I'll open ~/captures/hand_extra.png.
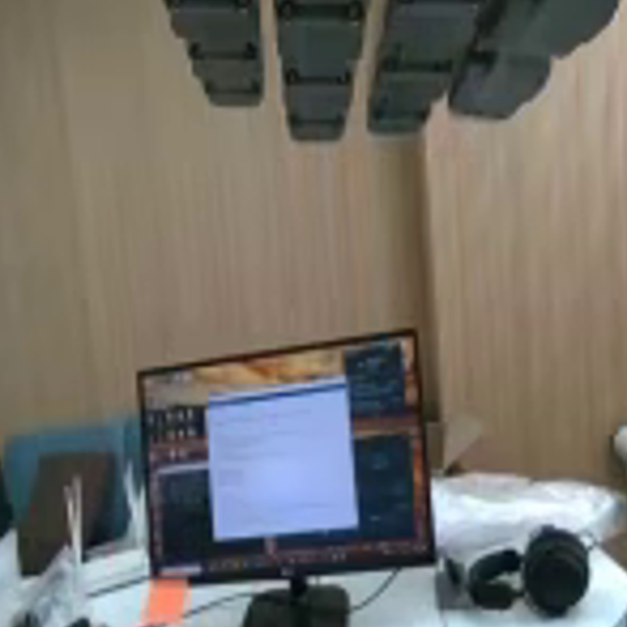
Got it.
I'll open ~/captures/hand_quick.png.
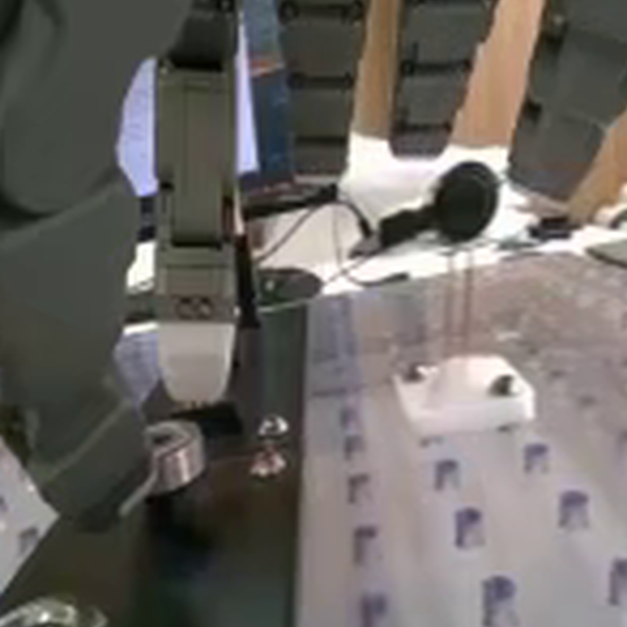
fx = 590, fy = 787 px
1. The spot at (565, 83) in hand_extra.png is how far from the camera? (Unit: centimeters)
The depth at the spot at (565, 83) in hand_extra.png is 247 cm.
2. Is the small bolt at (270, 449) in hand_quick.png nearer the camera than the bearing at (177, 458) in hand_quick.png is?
Nope.
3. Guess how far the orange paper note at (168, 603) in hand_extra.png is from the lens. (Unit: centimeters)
Judging by eye, the orange paper note at (168, 603) in hand_extra.png is 103 cm from the camera.
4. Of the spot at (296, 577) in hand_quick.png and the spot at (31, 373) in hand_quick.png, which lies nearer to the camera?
Looking at the spot at (296, 577) in hand_quick.png and the spot at (31, 373) in hand_quick.png, the camera sits closer to the spot at (31, 373) in hand_quick.png.
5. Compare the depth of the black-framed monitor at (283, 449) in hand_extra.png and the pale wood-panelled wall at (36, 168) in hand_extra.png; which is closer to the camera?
Of the black-framed monitor at (283, 449) in hand_extra.png and the pale wood-panelled wall at (36, 168) in hand_extra.png, the lower depth value goes to the black-framed monitor.
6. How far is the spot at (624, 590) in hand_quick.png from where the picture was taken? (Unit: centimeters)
The photo places the spot at (624, 590) in hand_quick.png at a depth of 11 cm.
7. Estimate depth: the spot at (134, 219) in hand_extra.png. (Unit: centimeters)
From where the picture was taken, the spot at (134, 219) in hand_extra.png is about 257 cm away.
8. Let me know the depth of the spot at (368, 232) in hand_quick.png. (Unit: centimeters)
The camera sees the spot at (368, 232) in hand_quick.png at a depth of 109 cm.
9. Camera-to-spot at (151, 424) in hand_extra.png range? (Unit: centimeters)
The estimated depth of the spot at (151, 424) in hand_extra.png from the camera is 108 cm.
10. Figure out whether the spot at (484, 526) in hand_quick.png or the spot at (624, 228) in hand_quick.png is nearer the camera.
Of the spot at (624, 228) in hand_quick.png and the spot at (484, 526) in hand_quick.png, the shallower in depth is the spot at (484, 526) in hand_quick.png.
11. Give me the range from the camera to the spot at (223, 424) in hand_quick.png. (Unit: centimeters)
The spot at (223, 424) in hand_quick.png lies at roughly 20 cm from the camera.
